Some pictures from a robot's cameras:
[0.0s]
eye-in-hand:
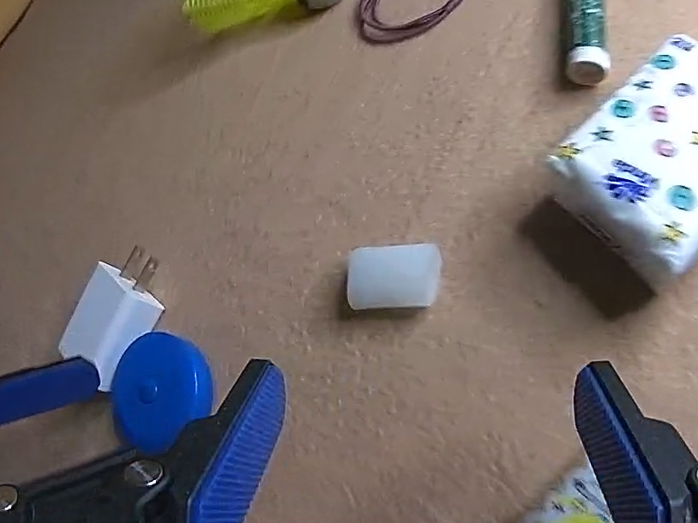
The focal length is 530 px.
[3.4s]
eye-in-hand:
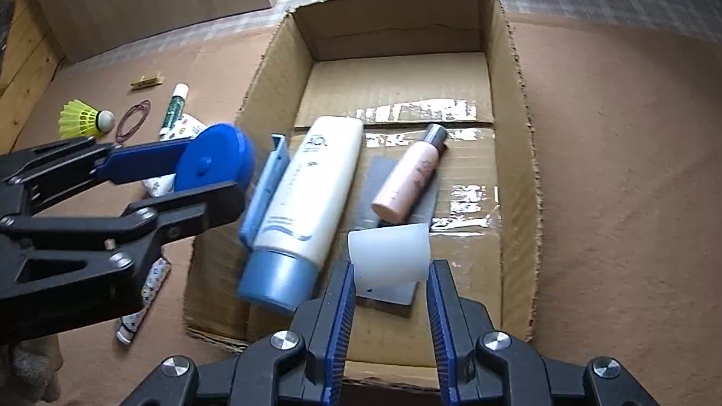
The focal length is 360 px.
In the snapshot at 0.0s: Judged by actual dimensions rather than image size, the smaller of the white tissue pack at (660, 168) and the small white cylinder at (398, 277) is the small white cylinder.
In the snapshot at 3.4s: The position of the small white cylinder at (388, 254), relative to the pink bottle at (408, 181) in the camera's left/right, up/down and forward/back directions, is 12 mm left, 24 mm down and 96 mm back.
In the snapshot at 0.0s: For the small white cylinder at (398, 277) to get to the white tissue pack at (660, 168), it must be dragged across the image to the right.
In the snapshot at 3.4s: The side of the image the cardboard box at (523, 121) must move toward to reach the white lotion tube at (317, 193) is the left.
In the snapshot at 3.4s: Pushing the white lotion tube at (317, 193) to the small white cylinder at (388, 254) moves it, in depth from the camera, closer
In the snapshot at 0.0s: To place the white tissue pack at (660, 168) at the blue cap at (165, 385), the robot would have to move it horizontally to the left in the image.
